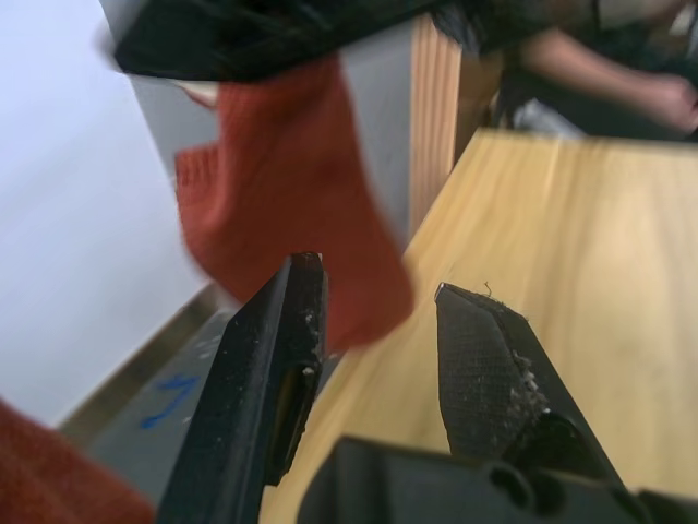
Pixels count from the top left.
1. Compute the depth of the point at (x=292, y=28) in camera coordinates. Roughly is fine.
84 mm.
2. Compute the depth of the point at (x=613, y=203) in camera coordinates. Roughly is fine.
322 mm.
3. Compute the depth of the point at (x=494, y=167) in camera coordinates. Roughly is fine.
418 mm.
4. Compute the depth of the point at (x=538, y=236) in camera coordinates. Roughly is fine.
324 mm.
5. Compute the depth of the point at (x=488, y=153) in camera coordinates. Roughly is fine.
441 mm.
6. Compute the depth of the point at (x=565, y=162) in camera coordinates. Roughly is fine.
381 mm.
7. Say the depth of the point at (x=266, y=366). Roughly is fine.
64 mm.
